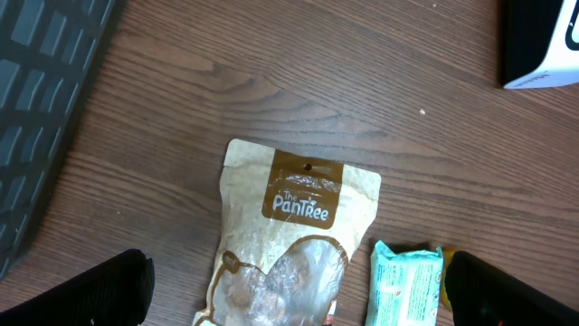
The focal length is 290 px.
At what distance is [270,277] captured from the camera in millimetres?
267

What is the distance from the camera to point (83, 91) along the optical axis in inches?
10.02

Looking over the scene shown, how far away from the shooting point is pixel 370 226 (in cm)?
31.2

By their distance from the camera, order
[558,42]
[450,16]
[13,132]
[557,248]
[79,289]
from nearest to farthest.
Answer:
[79,289] < [13,132] < [558,42] < [450,16] < [557,248]

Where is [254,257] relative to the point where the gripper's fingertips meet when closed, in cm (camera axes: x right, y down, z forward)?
(-3.1, 5.0, 16.8)

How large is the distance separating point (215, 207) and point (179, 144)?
0.071 meters

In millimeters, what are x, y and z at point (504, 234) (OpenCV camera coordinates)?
(245, 82, 334)

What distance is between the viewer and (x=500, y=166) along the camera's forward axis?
32.7cm

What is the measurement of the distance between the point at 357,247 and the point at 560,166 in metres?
0.258

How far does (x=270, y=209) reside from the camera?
0.265 metres

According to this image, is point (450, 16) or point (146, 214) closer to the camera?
point (146, 214)

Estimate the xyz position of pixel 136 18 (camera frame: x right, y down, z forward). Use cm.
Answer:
(-14.3, -13.4, 26.9)

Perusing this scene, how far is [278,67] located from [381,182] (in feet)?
0.521

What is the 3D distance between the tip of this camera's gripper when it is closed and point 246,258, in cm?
18.0

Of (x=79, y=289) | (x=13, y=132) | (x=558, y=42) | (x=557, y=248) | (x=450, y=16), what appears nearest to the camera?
(x=79, y=289)

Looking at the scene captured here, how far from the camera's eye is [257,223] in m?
0.263

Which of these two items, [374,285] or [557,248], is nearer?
[374,285]

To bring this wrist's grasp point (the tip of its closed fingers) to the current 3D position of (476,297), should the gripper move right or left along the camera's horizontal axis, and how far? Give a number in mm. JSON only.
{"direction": "right", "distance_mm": 51}

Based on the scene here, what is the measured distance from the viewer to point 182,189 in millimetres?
285

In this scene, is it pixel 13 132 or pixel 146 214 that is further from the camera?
pixel 146 214

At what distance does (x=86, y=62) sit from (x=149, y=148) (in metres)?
0.086

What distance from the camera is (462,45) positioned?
12.29 inches

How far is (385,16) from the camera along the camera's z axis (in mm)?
300

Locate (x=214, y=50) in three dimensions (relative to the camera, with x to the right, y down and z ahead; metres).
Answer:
(-0.073, -0.108, 0.280)

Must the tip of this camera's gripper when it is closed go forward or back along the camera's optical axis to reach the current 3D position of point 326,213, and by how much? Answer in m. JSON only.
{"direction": "forward", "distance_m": 0.181}

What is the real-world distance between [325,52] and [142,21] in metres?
0.175

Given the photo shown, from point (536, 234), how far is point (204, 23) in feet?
1.416
